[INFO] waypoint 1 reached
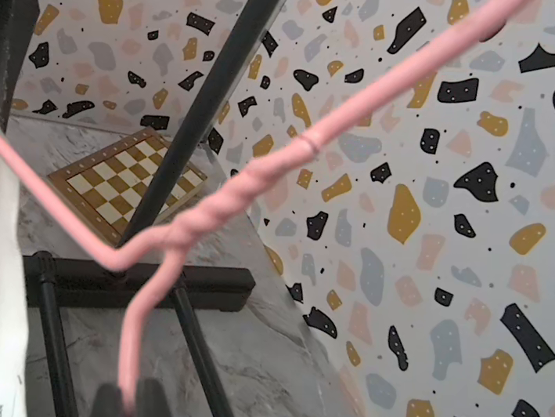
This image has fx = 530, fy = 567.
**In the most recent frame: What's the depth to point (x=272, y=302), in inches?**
29.4 inches

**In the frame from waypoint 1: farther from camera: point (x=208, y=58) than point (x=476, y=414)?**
yes

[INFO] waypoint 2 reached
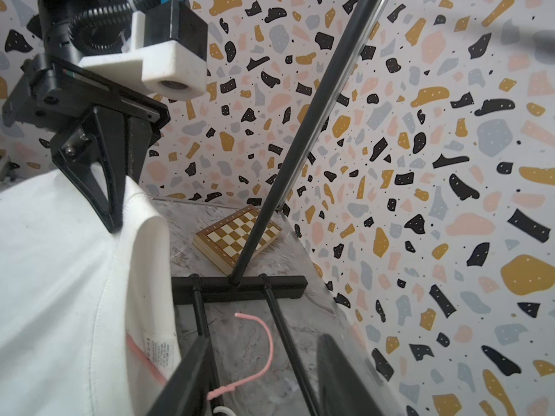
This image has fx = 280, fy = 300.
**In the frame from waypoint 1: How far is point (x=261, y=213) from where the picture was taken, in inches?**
33.9 inches

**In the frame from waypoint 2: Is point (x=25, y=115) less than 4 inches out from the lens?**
no

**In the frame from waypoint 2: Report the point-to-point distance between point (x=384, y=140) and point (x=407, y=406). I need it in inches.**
20.7 inches

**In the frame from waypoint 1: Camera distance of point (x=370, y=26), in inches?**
28.8 inches

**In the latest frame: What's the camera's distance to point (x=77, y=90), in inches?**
6.8 inches

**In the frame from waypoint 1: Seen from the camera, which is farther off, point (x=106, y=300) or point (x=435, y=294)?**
point (x=435, y=294)

